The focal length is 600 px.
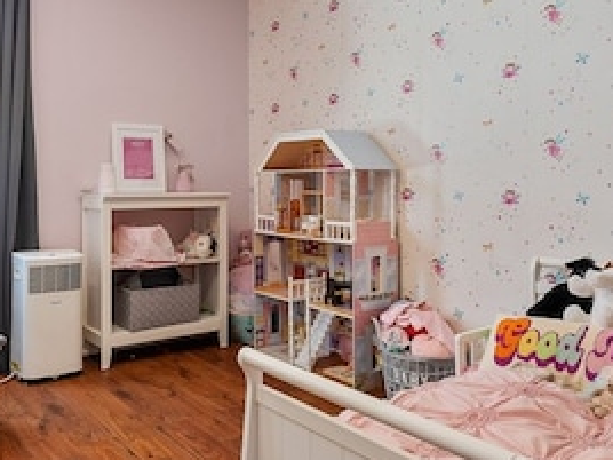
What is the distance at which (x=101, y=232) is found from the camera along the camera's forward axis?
130 inches

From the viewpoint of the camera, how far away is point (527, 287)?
9.19 feet

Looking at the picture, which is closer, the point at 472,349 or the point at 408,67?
the point at 472,349

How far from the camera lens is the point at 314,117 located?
3777mm

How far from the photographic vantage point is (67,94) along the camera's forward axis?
3386 mm

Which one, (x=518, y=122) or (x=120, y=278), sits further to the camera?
(x=120, y=278)

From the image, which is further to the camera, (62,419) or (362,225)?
(362,225)

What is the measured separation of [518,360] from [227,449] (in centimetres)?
114

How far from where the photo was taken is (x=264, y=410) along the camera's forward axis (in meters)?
1.68

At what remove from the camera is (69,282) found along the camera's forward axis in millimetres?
3110

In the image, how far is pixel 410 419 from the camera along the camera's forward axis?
126cm

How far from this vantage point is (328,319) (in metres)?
3.30

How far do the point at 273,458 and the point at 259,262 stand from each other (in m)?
2.25

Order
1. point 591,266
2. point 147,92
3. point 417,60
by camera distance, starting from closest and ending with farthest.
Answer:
point 591,266
point 417,60
point 147,92

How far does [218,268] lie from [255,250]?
0.26 m

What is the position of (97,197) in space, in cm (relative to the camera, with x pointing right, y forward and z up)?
(-122, 334, 19)

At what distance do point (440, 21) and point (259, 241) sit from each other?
167 centimetres

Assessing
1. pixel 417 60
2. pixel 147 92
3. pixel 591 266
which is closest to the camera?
pixel 591 266

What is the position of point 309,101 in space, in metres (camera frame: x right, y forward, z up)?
(-0.01, 3.80, 0.82)

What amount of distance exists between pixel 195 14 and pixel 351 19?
112cm

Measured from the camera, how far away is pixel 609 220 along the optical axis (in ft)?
8.31

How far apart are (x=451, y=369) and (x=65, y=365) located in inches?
76.1

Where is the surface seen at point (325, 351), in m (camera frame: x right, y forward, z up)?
(0.08, 3.48, -0.67)
